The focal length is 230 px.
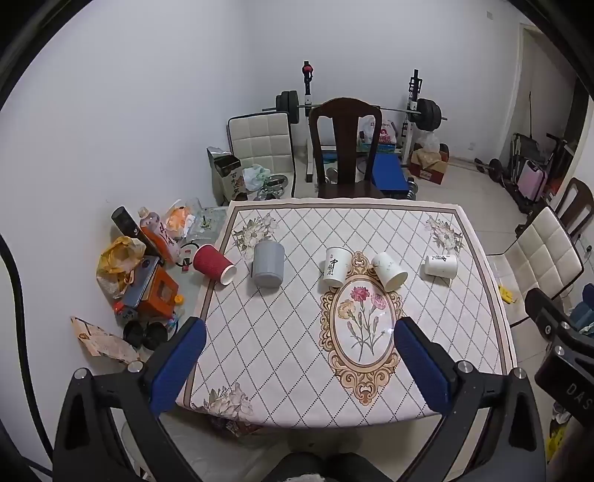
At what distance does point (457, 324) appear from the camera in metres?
0.47

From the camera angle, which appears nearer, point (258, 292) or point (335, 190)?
point (258, 292)

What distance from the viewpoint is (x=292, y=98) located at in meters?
1.63

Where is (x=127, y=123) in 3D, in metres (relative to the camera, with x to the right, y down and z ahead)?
(-0.559, -0.420, 0.499)

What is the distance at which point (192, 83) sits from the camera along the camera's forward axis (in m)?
0.80

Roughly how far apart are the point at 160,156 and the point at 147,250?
39.0 cm

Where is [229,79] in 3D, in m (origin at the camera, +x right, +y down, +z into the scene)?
(-0.471, -1.184, 1.185)

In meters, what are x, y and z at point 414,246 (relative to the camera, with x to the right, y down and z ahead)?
(0.359, -0.016, 0.640)

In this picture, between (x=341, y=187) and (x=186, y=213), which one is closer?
(x=186, y=213)

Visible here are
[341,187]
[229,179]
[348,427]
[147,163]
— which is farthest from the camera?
[341,187]

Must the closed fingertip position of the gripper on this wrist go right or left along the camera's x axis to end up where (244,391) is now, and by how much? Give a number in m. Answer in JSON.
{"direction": "left", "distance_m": 0.121}

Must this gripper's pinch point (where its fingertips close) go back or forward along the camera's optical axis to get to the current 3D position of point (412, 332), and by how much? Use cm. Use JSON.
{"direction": "back", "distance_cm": 3.9}

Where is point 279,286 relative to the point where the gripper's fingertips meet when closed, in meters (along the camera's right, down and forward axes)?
(-0.050, 0.059, 0.468)

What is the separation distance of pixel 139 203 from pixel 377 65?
7.383 ft

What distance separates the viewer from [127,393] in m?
0.05

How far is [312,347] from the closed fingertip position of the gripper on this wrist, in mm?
407

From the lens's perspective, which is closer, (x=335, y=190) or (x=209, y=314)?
(x=209, y=314)

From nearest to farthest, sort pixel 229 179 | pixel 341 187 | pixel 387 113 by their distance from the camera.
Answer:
pixel 229 179 < pixel 341 187 < pixel 387 113

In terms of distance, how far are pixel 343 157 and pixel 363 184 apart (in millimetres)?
222

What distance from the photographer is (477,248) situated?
60.3 centimetres

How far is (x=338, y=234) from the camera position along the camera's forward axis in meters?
0.69

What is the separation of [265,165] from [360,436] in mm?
1679

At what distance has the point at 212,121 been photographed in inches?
42.02

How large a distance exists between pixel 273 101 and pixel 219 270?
206.8cm

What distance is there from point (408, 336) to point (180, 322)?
0.62m

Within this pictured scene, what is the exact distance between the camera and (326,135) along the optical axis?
2209 millimetres

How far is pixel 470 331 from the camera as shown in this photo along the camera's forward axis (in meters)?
0.45
